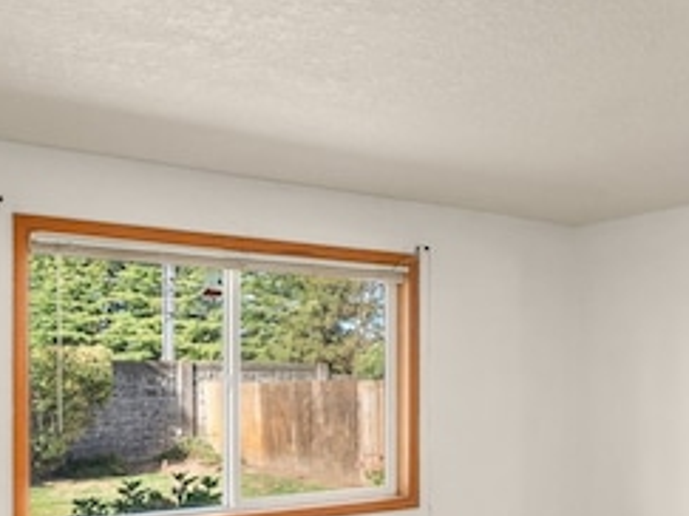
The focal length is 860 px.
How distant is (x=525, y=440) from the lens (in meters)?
4.81

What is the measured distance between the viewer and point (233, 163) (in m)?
3.82

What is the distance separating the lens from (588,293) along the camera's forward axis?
5059 millimetres

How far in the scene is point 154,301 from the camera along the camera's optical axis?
12.9 feet

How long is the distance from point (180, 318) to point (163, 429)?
0.51 meters

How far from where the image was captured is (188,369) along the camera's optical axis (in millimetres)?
4003

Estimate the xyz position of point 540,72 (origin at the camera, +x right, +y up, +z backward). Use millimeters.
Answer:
(596, 546, -2645)

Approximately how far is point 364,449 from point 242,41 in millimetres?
2578

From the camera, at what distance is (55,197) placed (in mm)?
3611

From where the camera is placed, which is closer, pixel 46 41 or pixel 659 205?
pixel 46 41

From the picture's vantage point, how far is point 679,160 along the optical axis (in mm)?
3607

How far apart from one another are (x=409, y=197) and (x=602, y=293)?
137cm

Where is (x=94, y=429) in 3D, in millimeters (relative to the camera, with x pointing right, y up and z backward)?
(-1062, -752, -3750)

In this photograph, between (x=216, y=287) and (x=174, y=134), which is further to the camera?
(x=216, y=287)

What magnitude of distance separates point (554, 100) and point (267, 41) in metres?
1.00

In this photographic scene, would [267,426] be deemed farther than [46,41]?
Yes

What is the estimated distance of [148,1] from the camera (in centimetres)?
225

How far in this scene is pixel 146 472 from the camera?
384 cm

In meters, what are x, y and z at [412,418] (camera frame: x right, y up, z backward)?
(0.36, -0.85, -4.42)

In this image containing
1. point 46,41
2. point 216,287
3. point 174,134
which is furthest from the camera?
point 216,287

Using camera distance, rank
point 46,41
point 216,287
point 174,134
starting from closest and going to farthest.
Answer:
1. point 46,41
2. point 174,134
3. point 216,287

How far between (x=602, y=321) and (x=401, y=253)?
134 cm

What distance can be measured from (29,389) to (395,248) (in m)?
1.88
